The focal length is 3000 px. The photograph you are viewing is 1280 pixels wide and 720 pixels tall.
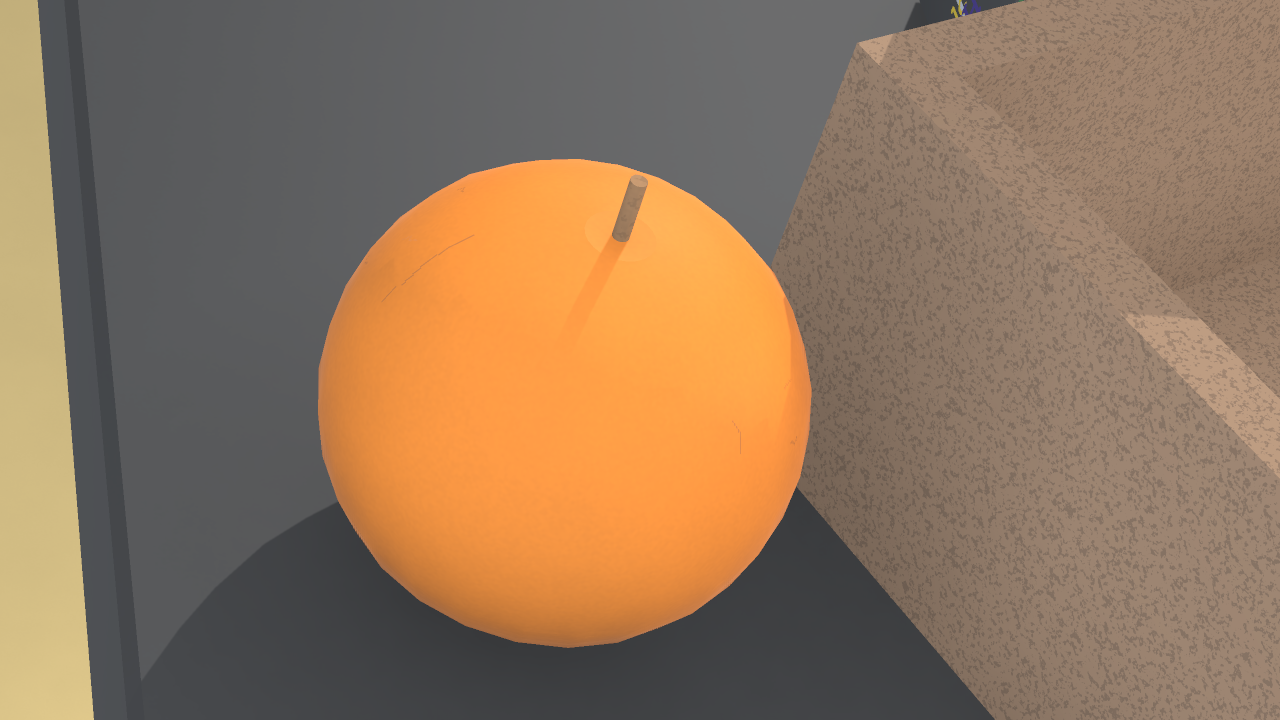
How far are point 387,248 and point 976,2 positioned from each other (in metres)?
0.18

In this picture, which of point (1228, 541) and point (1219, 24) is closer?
point (1228, 541)

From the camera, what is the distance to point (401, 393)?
0.41 m

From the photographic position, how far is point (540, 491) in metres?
0.40

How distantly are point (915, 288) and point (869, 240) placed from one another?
0.01 metres

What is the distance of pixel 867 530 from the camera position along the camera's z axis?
46.8 cm

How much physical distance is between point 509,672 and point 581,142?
0.12 meters

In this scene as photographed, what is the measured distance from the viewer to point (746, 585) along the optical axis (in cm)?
46.2

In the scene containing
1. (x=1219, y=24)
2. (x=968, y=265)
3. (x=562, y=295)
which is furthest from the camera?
(x=1219, y=24)

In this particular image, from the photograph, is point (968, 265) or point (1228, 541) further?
point (968, 265)

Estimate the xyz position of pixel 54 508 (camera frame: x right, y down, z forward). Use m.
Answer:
(-0.246, 0.062, 1.257)

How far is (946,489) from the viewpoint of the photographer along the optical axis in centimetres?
45.0

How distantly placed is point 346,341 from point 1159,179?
0.517ft

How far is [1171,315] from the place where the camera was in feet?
1.36

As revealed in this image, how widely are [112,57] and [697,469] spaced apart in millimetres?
161

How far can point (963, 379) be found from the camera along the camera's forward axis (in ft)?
1.45

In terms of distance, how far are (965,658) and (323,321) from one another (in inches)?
4.53

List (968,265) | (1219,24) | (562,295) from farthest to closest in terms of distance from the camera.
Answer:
(1219,24)
(968,265)
(562,295)

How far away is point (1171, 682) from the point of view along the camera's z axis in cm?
42.1

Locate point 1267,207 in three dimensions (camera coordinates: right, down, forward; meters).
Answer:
(0.112, -0.027, 0.536)

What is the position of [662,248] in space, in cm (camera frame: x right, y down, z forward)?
(0.3, -1.5, 41.1)

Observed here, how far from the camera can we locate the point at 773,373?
0.41 meters
